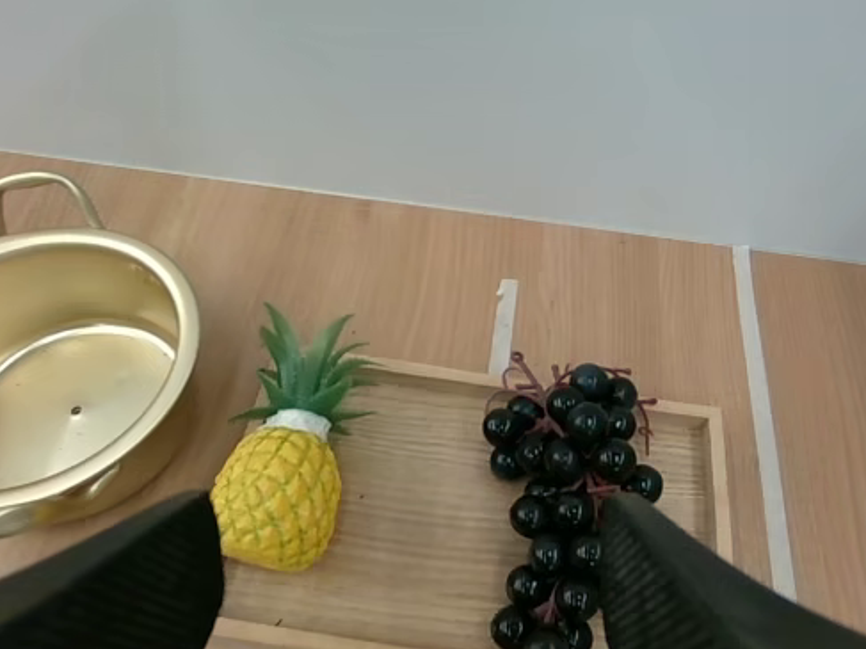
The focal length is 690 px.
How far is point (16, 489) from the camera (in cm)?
28.8
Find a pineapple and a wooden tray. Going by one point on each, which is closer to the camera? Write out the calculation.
Pineapple: pixel (276, 493), depth ≈ 30.8 cm
Wooden tray: pixel (402, 596), depth ≈ 34.1 cm
Comparison: 30.8 < 34.1
Closer to the camera: pineapple
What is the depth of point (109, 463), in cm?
30.5
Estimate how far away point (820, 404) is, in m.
0.428
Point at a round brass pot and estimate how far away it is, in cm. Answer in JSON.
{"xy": [59, 336], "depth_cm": 41.0}
